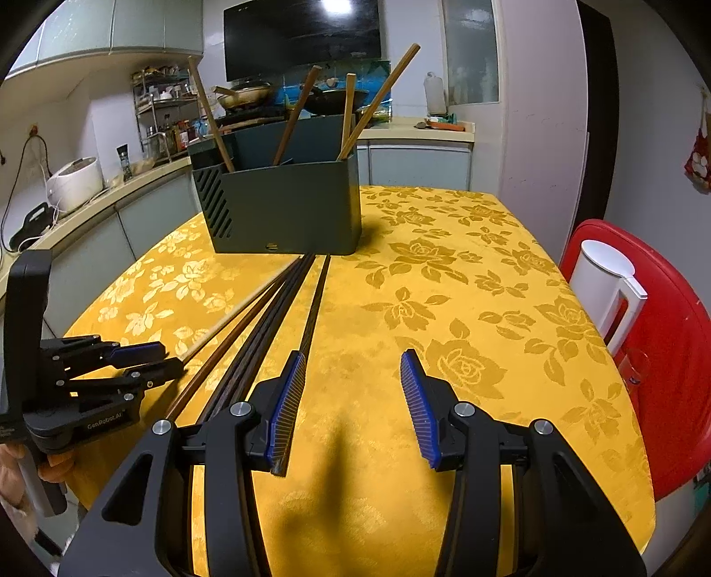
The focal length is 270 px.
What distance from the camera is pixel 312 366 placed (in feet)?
0.644

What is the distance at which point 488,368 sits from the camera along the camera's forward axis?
0.593 feet

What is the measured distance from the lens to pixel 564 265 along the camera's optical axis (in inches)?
22.30

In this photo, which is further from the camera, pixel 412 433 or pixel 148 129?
pixel 148 129

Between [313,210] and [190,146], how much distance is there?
0.616 ft

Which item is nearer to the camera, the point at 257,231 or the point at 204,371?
the point at 204,371

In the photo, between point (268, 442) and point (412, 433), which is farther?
point (412, 433)

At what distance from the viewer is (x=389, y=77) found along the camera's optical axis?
7.08 inches

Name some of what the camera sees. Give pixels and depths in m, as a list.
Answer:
- outermost dark chopstick [317,306]: 0.251 m

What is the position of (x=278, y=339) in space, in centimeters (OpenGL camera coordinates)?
(-6.2, -4.0, -22.0)

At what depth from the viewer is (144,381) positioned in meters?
0.141

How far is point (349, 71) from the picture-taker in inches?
43.90

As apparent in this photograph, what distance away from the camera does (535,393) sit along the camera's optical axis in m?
0.156

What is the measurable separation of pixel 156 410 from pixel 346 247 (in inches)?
10.32

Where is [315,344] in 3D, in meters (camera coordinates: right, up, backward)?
(-0.030, -0.042, -0.214)

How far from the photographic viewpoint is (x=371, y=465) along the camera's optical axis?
0.439 feet

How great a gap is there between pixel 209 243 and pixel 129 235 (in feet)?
2.135

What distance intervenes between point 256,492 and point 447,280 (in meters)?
0.252
